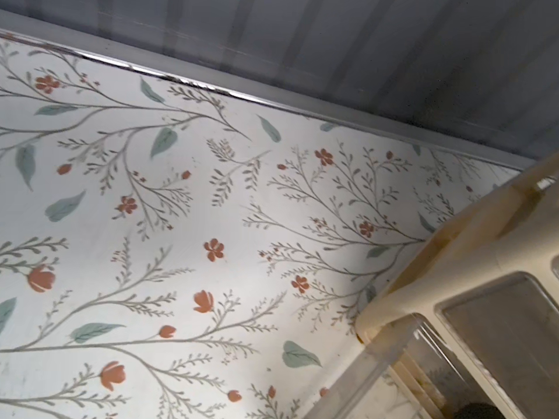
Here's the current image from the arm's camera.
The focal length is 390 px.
The depth of pixel [140, 81] is 13 inches.
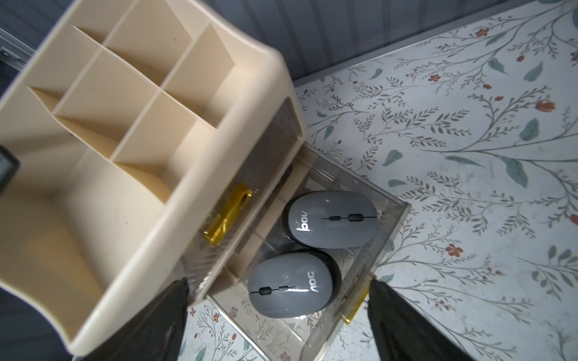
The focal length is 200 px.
The depth of pixel [498, 270] is 9 inches.
